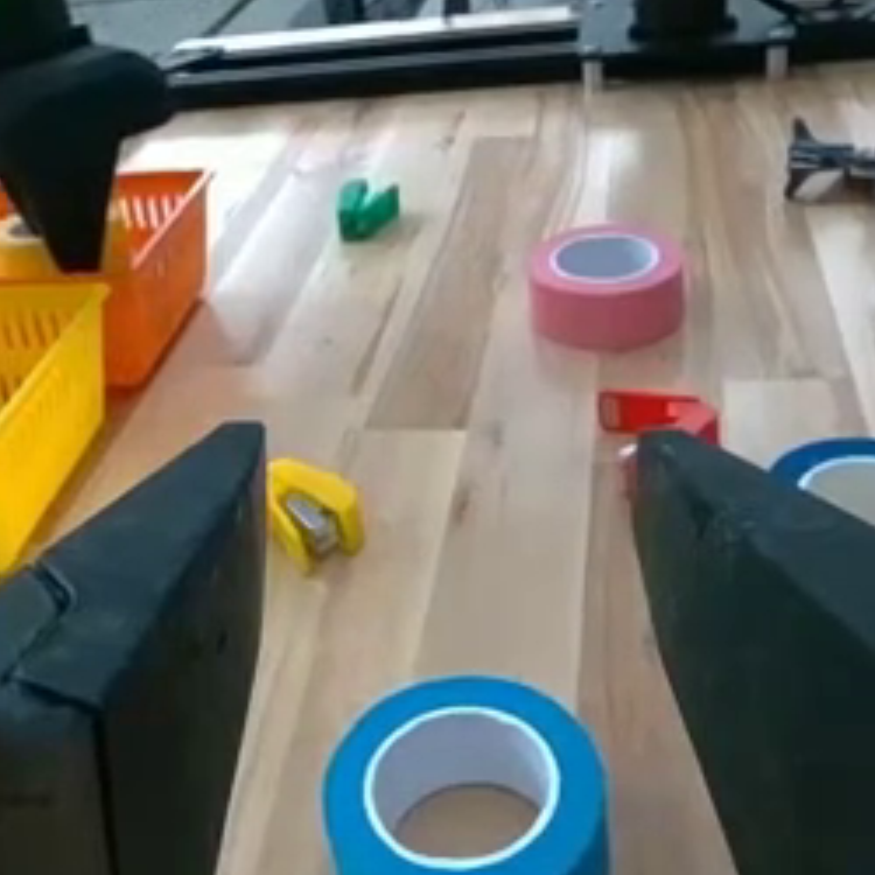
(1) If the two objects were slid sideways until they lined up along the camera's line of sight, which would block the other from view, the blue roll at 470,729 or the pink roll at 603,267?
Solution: the blue roll
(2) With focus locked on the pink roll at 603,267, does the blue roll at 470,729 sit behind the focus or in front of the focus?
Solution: in front of the focus
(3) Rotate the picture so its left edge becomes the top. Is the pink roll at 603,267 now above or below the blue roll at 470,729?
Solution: below
